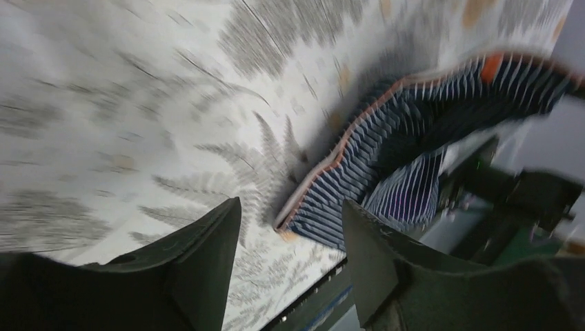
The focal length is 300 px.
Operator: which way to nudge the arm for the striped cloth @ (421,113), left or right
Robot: right
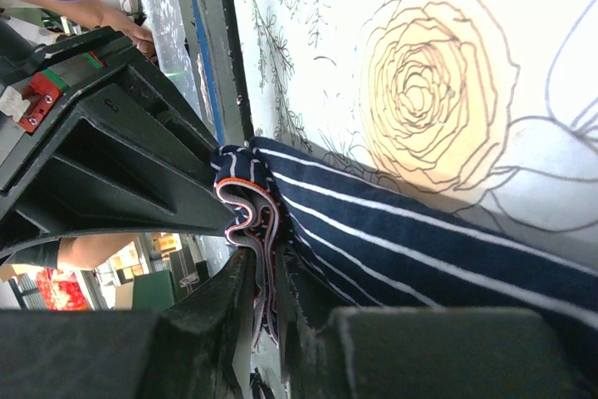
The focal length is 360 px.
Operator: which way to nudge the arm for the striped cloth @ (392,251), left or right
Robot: right
